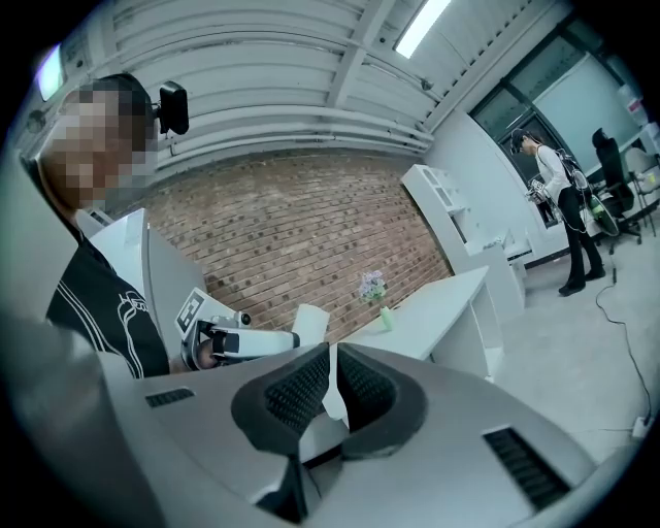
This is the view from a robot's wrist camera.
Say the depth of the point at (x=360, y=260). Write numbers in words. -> One hundred twenty-eight centimetres.
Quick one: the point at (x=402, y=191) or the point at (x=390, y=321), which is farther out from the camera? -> The point at (x=402, y=191).
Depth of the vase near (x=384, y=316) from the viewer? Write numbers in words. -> Seventy-nine centimetres.
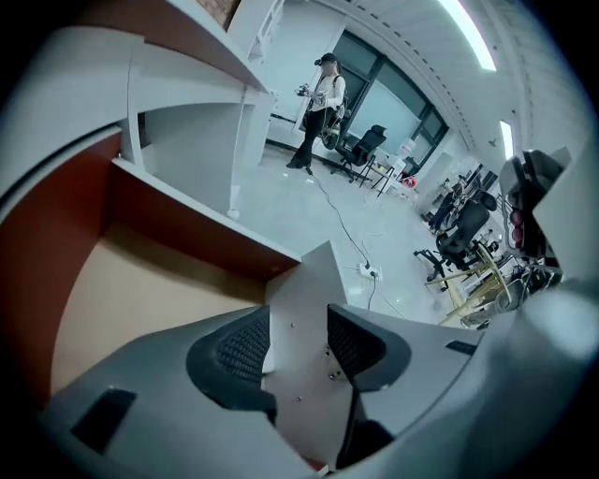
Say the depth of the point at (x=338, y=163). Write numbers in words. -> Two hundred eighty-eight centimetres.
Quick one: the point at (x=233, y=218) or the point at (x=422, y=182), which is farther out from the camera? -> The point at (x=422, y=182).
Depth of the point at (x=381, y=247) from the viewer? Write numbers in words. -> One hundred forty centimetres.
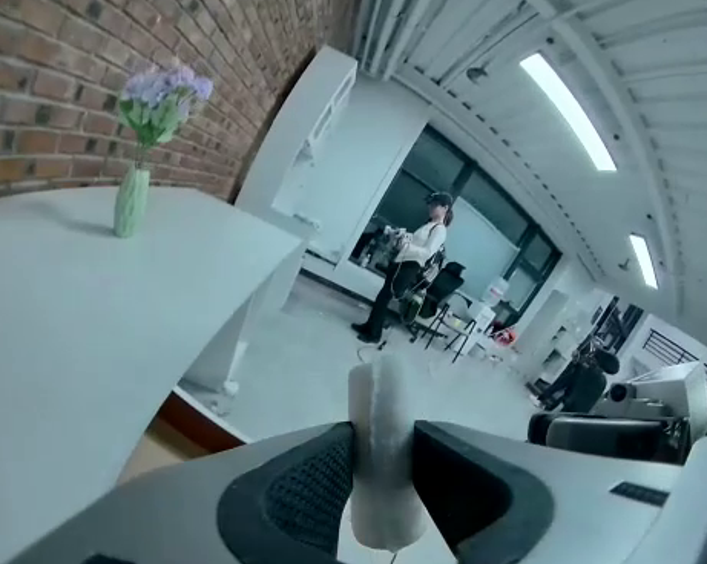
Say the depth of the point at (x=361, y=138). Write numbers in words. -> Two hundred seventy-five centimetres.
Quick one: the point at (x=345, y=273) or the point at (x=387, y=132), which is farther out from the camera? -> The point at (x=345, y=273).
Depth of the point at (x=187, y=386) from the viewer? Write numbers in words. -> Ninety-two centimetres.
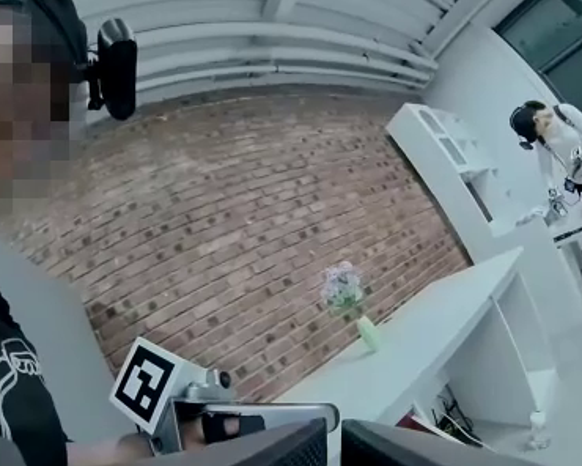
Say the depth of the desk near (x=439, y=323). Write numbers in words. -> Sixty-two centimetres.
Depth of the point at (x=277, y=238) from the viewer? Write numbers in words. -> One hundred twenty-four centimetres.
